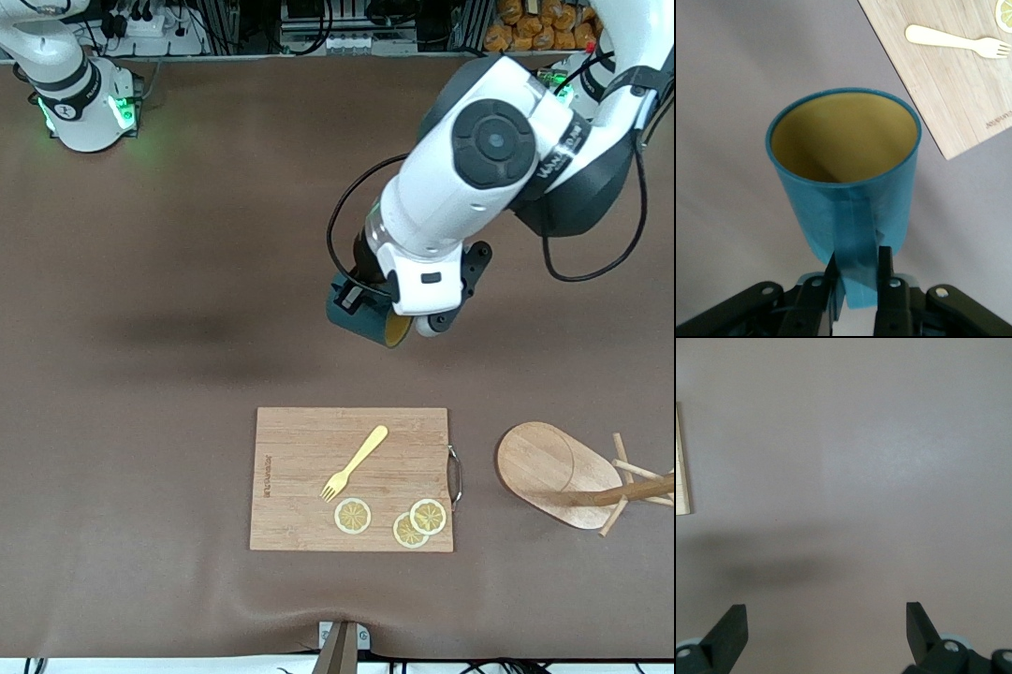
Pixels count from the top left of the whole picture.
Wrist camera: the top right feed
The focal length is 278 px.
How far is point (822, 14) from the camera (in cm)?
38.4
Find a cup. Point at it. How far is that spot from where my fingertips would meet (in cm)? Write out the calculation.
Where the fingertips would meet: pixel (862, 272), depth ≈ 16.4 cm
Cup: pixel (844, 187), depth ≈ 12.1 cm
Forward = object depth - fingertip depth = 12.1 - 16.4 = -4.3 cm
Right of the fingertips ≈ -0.5 cm
Down from the fingertips ≈ -5.4 cm
Total distance = √(forward² + right² + down²) = √((-4.3)² + (-0.5)² + (-5.4)²) = 6.9 cm
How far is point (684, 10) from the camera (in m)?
0.37
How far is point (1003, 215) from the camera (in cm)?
57.3
